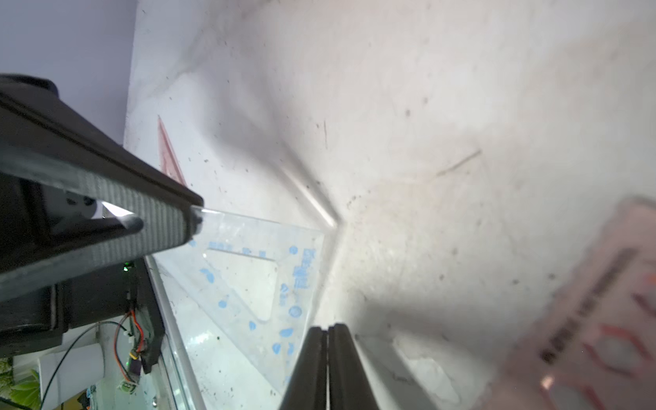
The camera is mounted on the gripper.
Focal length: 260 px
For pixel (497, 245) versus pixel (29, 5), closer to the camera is pixel (497, 245).
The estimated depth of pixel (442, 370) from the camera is 0.084 m.
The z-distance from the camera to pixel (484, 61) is 0.069 m.
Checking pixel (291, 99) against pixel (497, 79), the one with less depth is pixel (497, 79).
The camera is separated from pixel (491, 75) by 0.068 m.
